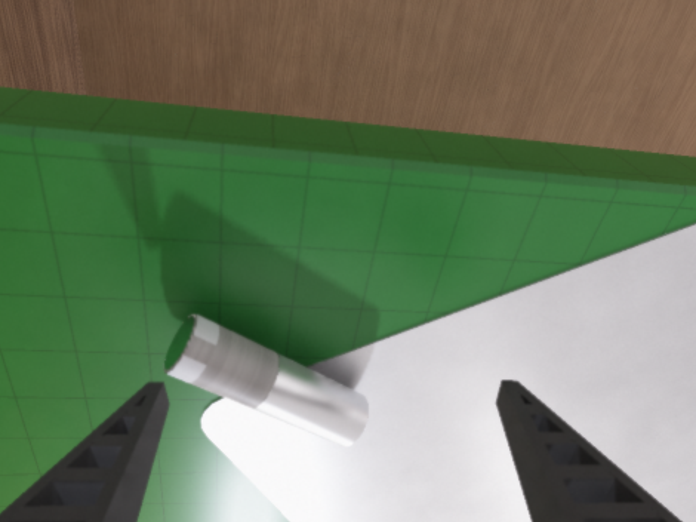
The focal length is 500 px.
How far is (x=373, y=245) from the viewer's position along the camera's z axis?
143mm

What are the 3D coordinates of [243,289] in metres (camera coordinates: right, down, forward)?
(-0.031, 0.009, 0.146)

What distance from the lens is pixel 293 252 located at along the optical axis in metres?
0.141

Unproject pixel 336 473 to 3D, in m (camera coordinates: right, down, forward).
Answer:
(-0.005, 0.087, 0.204)

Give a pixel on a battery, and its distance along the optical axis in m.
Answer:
(265,381), 0.145 m

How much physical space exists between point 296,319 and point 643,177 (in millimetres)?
109

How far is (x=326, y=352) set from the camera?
0.541 ft

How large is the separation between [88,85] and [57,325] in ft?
2.354

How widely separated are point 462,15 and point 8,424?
771mm

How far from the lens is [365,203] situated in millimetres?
135

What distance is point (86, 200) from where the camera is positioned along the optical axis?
0.124m

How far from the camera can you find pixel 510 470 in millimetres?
218

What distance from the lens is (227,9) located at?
2.305 ft

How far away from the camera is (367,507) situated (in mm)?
222
